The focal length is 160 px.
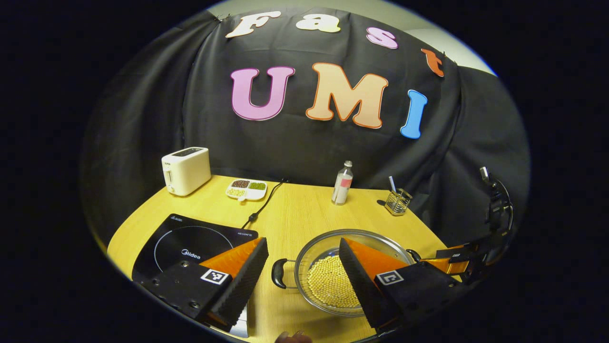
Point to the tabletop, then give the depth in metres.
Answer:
[294,215], 0.482 metres

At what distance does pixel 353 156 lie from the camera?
665mm

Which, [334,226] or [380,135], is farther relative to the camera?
[380,135]

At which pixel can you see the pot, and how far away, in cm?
(333, 247), 30.5 cm

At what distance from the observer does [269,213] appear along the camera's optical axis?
1.551 ft

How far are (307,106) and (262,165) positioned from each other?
37.1 cm

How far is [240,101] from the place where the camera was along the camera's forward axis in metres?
0.577

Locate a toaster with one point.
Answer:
(186, 169)

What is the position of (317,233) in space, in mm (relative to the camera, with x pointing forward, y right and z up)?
(406, 35, -194)

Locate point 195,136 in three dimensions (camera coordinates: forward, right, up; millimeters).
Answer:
(622, -572, 226)

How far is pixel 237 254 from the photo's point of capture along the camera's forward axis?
102 mm

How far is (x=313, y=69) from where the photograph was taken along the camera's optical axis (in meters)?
0.500

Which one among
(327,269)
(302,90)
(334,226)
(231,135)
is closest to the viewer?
(327,269)

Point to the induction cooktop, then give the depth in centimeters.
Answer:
(190,240), 23.5 centimeters

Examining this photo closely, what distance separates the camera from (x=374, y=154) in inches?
25.88

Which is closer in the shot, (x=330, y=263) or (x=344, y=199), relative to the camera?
(x=330, y=263)

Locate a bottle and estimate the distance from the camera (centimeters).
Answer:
[342, 183], 54.3 centimeters

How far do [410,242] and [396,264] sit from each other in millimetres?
428

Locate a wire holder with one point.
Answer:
(397, 201)

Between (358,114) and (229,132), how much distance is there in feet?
1.964

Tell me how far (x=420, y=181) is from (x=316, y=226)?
730mm

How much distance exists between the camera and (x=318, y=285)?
21.3 cm

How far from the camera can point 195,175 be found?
494 millimetres
